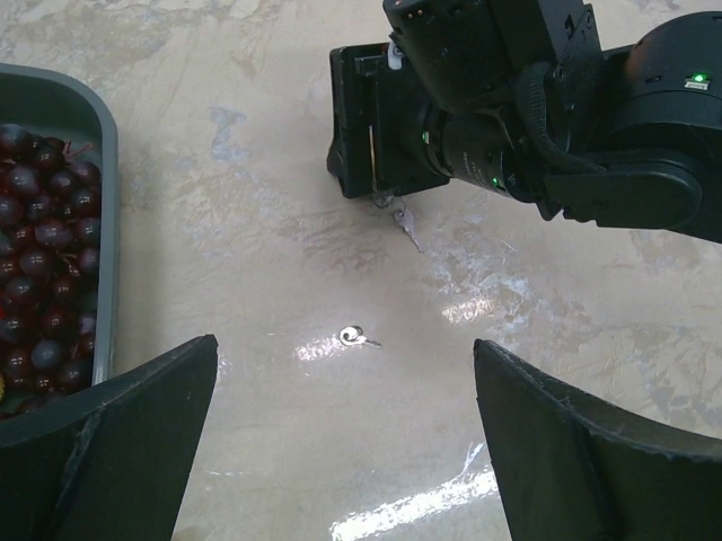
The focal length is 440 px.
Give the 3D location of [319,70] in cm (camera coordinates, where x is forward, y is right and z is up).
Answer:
(43.0, -4.8, 20.0)

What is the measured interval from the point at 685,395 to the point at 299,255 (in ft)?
1.201

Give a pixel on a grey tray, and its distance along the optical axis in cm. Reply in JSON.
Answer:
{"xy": [107, 225], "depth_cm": 28.7}

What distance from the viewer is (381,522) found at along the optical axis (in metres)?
0.320

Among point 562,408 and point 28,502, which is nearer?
point 28,502

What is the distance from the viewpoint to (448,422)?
0.350m

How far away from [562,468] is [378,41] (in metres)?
0.465

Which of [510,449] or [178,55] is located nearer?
[510,449]

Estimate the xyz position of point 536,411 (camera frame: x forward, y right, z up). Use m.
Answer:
(0.095, 0.036, -0.030)

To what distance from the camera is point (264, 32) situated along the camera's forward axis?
0.434 metres

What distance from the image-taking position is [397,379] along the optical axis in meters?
0.353

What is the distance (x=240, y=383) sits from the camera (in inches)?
13.09

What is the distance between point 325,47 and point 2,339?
0.368 meters

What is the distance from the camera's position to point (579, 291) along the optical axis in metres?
0.405

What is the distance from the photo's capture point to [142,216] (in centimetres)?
35.8

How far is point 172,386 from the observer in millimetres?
112

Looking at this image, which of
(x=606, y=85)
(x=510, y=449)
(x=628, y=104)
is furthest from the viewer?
(x=606, y=85)

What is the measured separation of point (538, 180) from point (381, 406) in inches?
8.30
